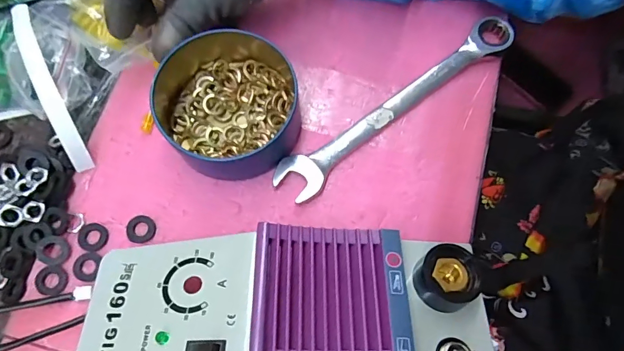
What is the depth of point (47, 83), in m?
0.283
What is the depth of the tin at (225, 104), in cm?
29.1
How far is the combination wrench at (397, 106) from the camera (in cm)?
30.6
